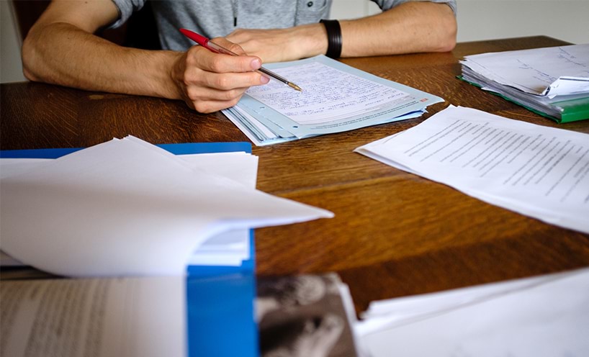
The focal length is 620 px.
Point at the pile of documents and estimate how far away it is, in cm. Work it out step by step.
Position in the image: (322, 103)
Opposite edges: (222, 111), (441, 98)
Size in the image = √((441 - 222)² + (111 - 98)²) = 219 px
Physical size ≈ 22.8 cm
Distance from the camera = focal length × physical size / size in the image = 620 × 22.8 / 219 = 64.5 cm
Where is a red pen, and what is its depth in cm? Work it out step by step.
Position in the image: (227, 52)
Opposite edges: (180, 29), (301, 89)
Size in the image = √((301 - 180)² + (89 - 29)²) = 135 px
Physical size ≈ 14.4 cm
Distance from the camera = focal length × physical size / size in the image = 620 × 14.4 / 135 = 66.1 cm
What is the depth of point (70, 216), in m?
0.44
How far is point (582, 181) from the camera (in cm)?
49.5
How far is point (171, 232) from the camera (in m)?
0.41
